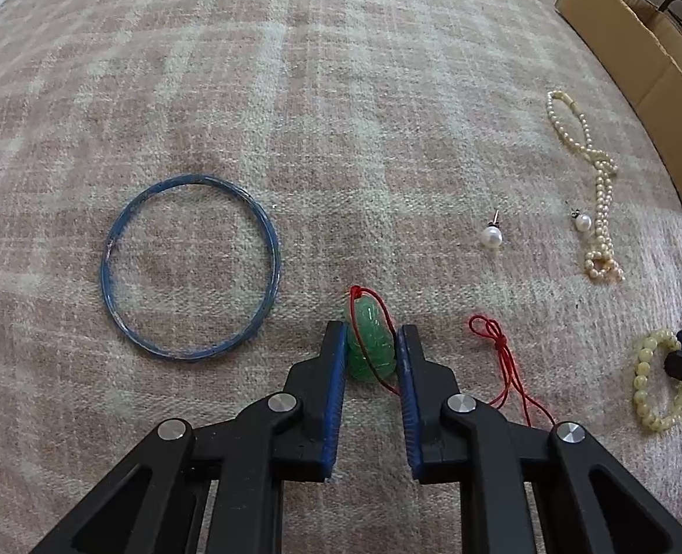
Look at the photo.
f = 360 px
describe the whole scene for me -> Jewelry is spread out on a checked beige and pale-green cloth, seen from above a black gripper with blue inner pads. A blue ring-shaped bangle is on the left, a green carved piece with a red cord is between the jaws, and two pearl earrings, a pearl strand and a pale beaded bracelet are on the right. Part of a cardboard box shows in the top right corner.
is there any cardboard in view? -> Yes, at the top right.
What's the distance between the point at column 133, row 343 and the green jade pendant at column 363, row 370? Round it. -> The distance separating the point at column 133, row 343 and the green jade pendant at column 363, row 370 is roughly 3in.
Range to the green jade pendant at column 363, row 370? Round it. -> The green jade pendant at column 363, row 370 sits 5in from the camera.
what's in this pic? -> A two-jaw gripper is at a carved green piece on a red cord, with a blue bangle and some pearl and bead jewelry lying around it on a plaid cloth.
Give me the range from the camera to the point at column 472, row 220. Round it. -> From the viewpoint of this photo, the point at column 472, row 220 is 6in away.
